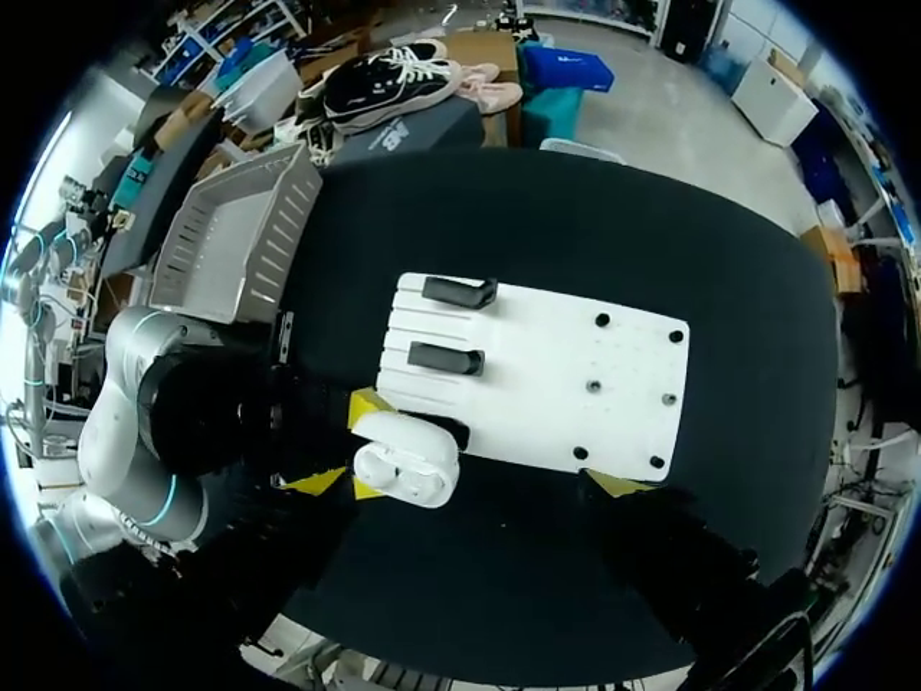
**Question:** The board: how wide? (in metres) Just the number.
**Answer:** 0.159

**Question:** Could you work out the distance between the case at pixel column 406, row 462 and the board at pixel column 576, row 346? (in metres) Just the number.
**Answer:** 0.193

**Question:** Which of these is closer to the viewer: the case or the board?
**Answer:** case

